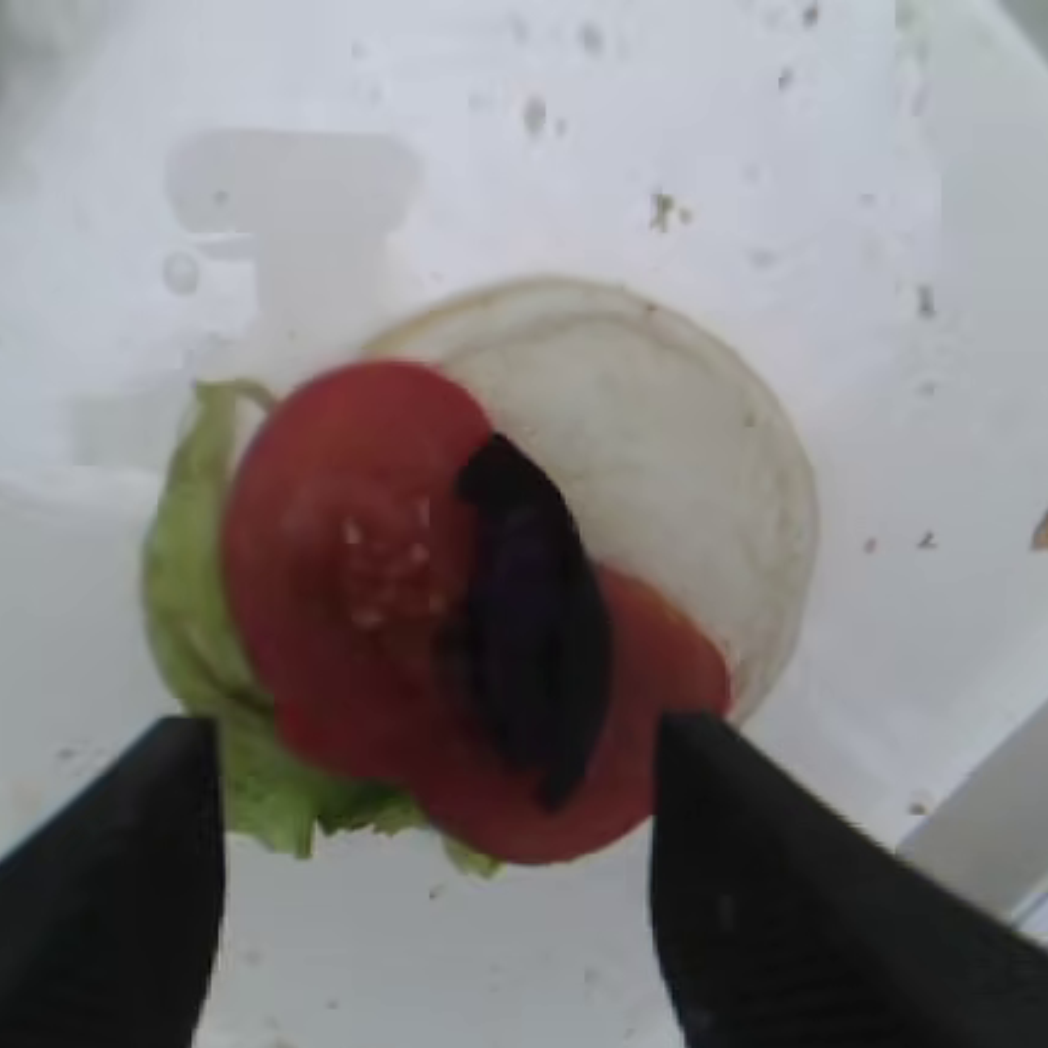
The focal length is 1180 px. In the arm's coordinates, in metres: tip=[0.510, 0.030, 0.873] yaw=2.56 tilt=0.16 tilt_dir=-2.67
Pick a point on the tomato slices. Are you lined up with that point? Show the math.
Tomato slices: at (345, 571)
Spot straight below the gripper: (405, 620)
Gap right in the picture ~ -0.009 m
Gap up in the picture ~ 0.007 m
Picture right, in the arm's axes = (cos(yaw), sin(yaw)) = (cos(2.56), sin(2.56)) = (-0.836, 0.549)
Picture up, in the arm's axes = (-sin(yaw), cos(yaw)) = (-0.549, -0.836)
Move = gap right * picture right + gap up * picture up = -0.009 * (-0.836, 0.549) + 0.007 * (-0.549, -0.836) = (0.004, -0.011) m
New position = tip + move = (0.510, 0.030) + (0.004, -0.011) = (0.514, 0.019) m
Distance to move = sqrt(0.004**2 + (-0.011)**2) = 0.012 m
Lined up (within 0.02 m)? 0.012 < 0.02, so yes
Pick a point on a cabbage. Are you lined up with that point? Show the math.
Cabbage: at (527, 619)
Spot straight below the gripper: (405, 620)
Gap right in the picture ~ 0.016 m
Gap up in the picture ~ 0.002 m
Picture right, in the arm's axes = (cos(yaw), sin(yaw)) = (cos(2.56), sin(2.56)) = (-0.836, 0.549)
Picture up, in the arm's axes = (-sin(yaw), cos(yaw)) = (-0.549, -0.836)
Move = gap right * picture right + gap up * picture up = 0.016 * (-0.836, 0.549) + 0.002 * (-0.549, -0.836) = (-0.014, 0.007) m
New position = tip + move = (0.510, 0.030) + (-0.014, 0.007) = (0.496, 0.037) m
Distance to move = sqrt((-0.014)**2 + 0.007**2) = 0.016 m
Lined up (within 0.02 m)? 0.016 < 0.02, so yes
